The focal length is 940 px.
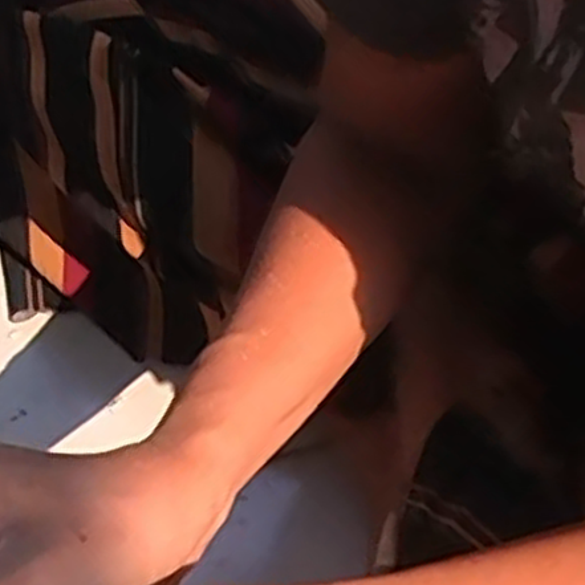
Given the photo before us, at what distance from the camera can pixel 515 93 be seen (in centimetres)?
32.3

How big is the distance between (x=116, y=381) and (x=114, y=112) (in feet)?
0.546

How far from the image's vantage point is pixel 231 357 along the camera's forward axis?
32.6 centimetres

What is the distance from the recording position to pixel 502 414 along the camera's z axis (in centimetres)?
43.2

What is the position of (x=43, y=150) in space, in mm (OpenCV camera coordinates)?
(-144, -82, 528)

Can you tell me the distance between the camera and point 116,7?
49.8 cm

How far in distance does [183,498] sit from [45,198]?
1.103 feet

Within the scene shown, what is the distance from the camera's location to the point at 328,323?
0.353 meters

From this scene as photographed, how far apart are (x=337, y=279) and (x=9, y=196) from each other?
12.09 inches

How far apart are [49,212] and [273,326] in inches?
11.40

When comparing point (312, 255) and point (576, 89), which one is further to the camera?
point (312, 255)

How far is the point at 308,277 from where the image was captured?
35.4 centimetres

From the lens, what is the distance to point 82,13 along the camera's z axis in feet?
1.629

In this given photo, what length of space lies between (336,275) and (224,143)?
16.6 centimetres

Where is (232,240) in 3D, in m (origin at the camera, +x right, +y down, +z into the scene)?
(-0.032, -0.028, 0.504)

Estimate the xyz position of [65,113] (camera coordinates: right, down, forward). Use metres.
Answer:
(-0.127, -0.101, 0.512)

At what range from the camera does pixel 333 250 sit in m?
0.363

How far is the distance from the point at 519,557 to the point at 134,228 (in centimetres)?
29.4

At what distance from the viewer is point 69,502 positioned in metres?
0.258
